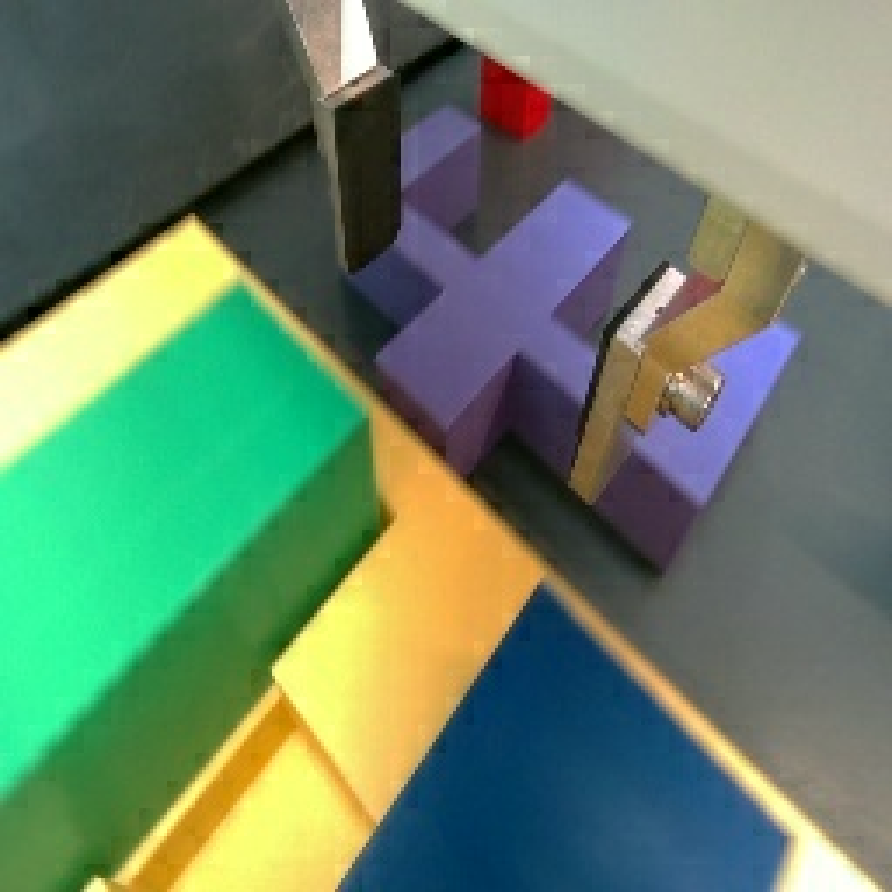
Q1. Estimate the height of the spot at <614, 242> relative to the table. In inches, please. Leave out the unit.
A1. 1.2

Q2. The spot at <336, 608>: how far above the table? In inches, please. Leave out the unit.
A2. 2.2

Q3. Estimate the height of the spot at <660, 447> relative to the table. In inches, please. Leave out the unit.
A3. 1.2

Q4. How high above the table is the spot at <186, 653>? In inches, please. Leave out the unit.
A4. 2.9

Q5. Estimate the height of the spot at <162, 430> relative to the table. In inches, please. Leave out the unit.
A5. 3.2

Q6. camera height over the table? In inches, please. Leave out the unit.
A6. 6.0

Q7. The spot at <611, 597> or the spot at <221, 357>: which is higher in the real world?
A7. spot at <221, 357>

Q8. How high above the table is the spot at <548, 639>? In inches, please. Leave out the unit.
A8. 3.2

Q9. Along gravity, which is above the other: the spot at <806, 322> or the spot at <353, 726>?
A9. spot at <353, 726>

